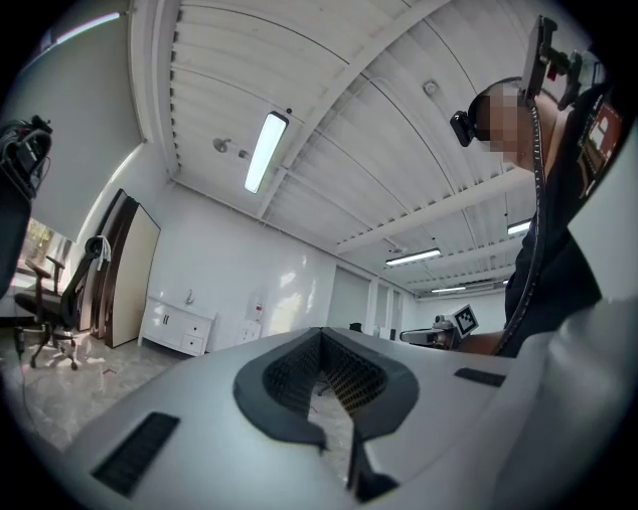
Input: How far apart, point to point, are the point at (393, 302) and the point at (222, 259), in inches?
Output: ~216.6in
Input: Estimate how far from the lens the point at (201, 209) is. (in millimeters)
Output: It's 2491mm away.
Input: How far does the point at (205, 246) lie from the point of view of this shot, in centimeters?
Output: About 242.3cm from the camera.
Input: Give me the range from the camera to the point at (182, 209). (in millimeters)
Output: Around 2272mm.
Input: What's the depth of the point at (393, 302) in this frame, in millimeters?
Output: The depth is 5170mm.
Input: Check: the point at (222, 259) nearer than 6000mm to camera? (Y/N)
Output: Y.
